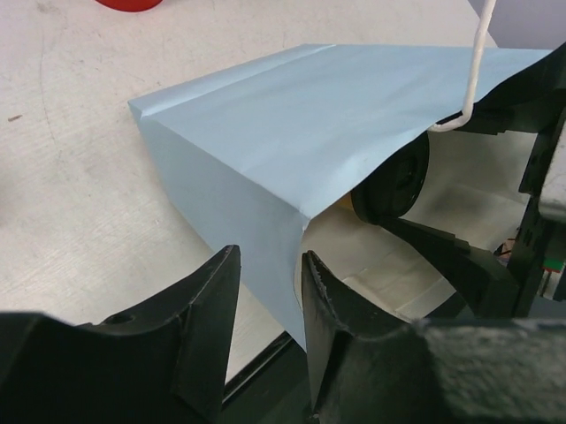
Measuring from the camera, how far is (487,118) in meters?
0.20

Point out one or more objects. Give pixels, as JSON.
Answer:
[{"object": "blue bag", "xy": [291, 132]}]

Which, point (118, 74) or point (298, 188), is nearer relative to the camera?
point (298, 188)

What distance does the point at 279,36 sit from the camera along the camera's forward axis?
46.6 centimetres

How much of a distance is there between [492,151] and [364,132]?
0.18m

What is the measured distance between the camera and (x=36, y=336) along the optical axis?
0.114ft

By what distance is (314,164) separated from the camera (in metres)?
0.15

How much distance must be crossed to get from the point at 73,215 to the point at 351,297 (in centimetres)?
34.0

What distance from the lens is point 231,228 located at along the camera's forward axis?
20.1cm

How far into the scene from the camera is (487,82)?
17.1 centimetres

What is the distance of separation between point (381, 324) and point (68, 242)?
35.3cm

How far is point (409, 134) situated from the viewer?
0.486 ft

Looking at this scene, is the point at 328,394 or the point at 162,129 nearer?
the point at 328,394

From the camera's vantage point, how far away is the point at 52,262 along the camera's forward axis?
332mm

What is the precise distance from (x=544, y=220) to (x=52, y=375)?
0.17 m

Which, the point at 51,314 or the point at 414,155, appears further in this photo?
the point at 51,314

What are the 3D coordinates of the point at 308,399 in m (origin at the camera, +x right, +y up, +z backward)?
(0.031, -0.210, -0.395)

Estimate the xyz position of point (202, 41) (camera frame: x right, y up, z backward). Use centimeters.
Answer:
(-9.7, 21.6, -42.7)
